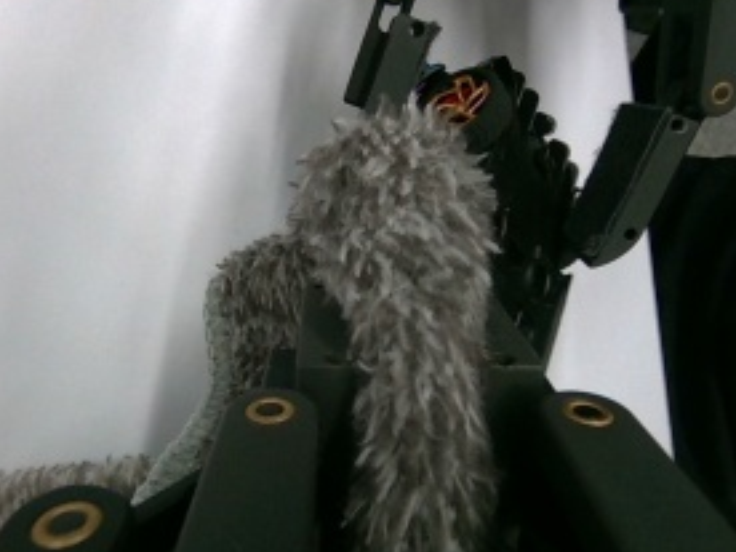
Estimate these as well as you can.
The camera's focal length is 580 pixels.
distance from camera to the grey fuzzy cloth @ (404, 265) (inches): 3
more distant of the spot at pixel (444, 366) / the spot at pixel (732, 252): spot at pixel (732, 252)
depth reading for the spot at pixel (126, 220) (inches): 7
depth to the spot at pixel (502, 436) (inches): 3
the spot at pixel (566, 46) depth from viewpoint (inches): 9
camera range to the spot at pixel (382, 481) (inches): 3
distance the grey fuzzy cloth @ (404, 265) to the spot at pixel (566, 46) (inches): 7
